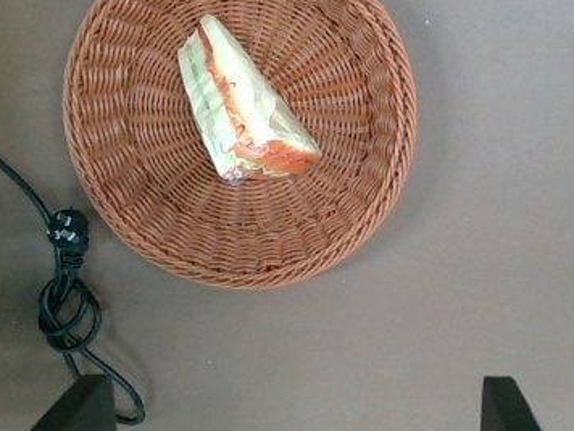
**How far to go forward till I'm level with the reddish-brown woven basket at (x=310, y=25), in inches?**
15.5 inches

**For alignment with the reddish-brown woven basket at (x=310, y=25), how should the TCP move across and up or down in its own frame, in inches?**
0.7 inches left, 4.9 inches up

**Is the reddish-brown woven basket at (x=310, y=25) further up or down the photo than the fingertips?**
up

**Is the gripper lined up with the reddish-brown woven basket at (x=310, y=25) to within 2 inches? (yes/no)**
no

